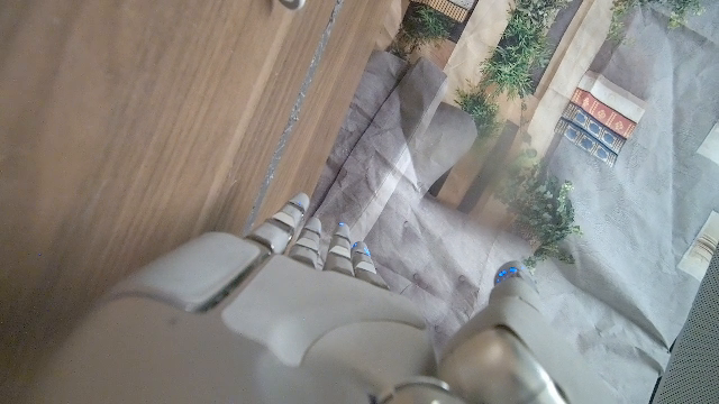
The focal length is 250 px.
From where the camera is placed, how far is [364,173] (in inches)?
20.32

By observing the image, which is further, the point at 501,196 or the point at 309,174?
the point at 501,196

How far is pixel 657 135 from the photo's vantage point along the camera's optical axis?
0.511 meters

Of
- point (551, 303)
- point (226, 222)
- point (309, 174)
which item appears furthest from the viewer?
point (551, 303)

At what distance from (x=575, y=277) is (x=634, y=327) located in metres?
0.157

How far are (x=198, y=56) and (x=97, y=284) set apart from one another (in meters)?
0.109

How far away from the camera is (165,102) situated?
0.113 meters

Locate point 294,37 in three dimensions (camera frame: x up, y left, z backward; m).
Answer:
(0.127, 0.054, -0.198)

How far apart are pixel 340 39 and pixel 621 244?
65.3 centimetres

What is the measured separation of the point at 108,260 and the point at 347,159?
16.72 inches

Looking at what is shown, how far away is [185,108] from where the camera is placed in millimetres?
125

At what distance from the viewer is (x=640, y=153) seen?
1.684ft

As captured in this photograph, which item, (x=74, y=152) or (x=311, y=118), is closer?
(x=74, y=152)

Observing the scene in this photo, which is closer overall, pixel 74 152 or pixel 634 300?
pixel 74 152

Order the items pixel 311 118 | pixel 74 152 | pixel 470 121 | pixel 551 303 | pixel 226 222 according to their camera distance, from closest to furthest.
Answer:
pixel 74 152, pixel 226 222, pixel 311 118, pixel 470 121, pixel 551 303

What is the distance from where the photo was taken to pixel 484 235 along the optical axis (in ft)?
1.772

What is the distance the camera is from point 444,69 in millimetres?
495

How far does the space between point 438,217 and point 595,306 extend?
38.8 cm

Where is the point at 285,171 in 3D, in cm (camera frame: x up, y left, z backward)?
(4.4, 9.3, -30.0)

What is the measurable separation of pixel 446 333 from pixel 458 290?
0.276 ft

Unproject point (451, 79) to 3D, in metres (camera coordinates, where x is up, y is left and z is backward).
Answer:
(0.240, -0.172, -0.495)

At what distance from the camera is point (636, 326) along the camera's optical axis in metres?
0.535

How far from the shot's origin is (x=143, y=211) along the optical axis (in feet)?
0.408
